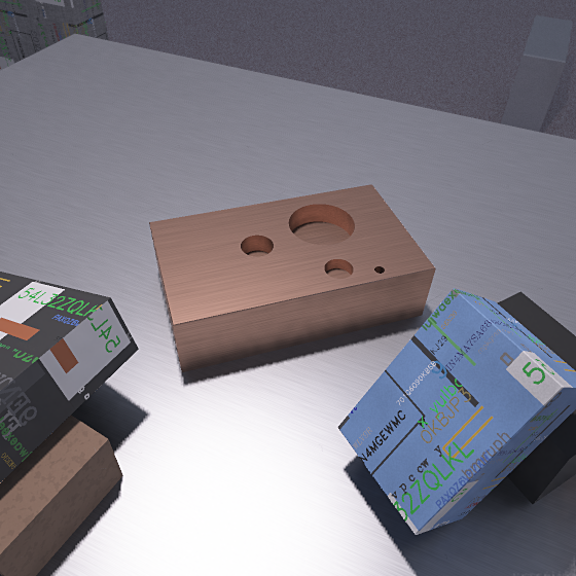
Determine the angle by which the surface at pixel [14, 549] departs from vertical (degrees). 0 degrees.
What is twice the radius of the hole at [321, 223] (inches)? 1.8 inches.
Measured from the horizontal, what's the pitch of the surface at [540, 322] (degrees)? 0 degrees.
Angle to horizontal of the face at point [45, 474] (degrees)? 0 degrees.
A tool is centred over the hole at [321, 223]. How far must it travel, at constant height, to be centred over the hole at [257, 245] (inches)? 2.0 inches.
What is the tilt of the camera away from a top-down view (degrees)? 45 degrees.
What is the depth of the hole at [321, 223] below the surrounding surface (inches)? 0.6 inches.
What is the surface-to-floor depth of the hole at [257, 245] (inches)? 0.5 inches.
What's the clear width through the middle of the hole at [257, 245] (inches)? 0.9 inches.
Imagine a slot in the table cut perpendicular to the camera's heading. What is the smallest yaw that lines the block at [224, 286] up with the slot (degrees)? 18 degrees.
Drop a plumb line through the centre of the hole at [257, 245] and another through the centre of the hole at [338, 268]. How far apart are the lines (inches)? 2.3 inches.
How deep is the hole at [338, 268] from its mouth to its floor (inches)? 0.3 inches.
